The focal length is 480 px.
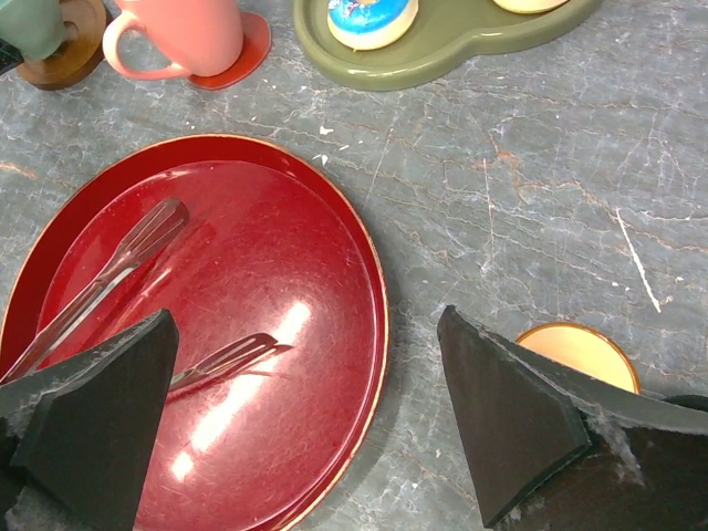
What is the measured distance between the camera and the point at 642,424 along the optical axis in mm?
66

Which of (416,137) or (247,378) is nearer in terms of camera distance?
(247,378)

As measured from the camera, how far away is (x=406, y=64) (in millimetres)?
359

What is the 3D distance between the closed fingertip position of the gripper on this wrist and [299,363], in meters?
0.185

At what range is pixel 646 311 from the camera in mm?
301

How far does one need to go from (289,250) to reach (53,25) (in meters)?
0.304

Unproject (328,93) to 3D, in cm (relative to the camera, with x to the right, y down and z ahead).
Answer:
(-2.2, -13.8, 38.3)

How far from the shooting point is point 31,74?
44.2 cm

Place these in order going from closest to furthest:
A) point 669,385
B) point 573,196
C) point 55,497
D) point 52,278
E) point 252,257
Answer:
point 55,497 → point 669,385 → point 573,196 → point 252,257 → point 52,278

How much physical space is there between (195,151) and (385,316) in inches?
8.07

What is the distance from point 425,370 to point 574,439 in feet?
0.790

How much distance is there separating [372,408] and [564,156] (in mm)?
212

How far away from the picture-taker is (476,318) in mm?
316

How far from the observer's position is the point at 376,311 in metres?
0.321

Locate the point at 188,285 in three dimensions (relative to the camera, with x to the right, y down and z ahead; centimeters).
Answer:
(-12.7, 1.6, 35.6)

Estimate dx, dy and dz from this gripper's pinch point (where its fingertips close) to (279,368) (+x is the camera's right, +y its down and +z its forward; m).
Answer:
(-0.037, 0.054, 0.178)

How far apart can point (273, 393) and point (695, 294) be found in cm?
26.6

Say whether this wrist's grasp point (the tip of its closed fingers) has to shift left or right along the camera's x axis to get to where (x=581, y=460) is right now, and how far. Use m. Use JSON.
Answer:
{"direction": "right", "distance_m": 0.049}

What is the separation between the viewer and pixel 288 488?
30.4cm

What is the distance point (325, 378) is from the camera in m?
0.319

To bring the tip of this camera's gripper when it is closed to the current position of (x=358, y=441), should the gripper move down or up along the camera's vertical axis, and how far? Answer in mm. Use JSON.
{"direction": "down", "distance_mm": 87}

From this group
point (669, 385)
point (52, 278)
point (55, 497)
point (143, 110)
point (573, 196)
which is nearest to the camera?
point (55, 497)

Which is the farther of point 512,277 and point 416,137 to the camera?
point 416,137

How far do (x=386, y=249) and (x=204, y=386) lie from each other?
0.532 ft

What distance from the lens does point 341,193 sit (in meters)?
0.327

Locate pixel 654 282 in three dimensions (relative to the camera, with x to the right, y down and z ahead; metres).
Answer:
(0.181, 0.010, 0.304)

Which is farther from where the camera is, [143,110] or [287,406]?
[143,110]
